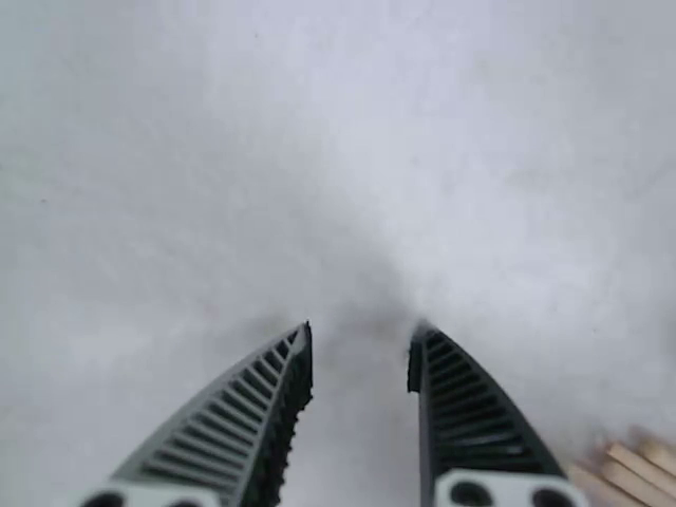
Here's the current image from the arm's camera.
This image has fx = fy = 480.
[request] Where along the depth axis is point (397,289), counting from the camera (m)? Reply in plain English.
[reply] Roughly 0.119 metres from the viewpoint.
[request] Let me know the depth of point (526,259). [m] Reply in plain English.
[reply] Roughly 0.118 metres.
[request] Depth to point (323,432), please. [m] Reply in plain English.
[reply] Around 0.126 metres.
[request] Is the distance from the camera to point (166,399) greater than the distance to point (463,433)? Yes or no?
[reply] yes
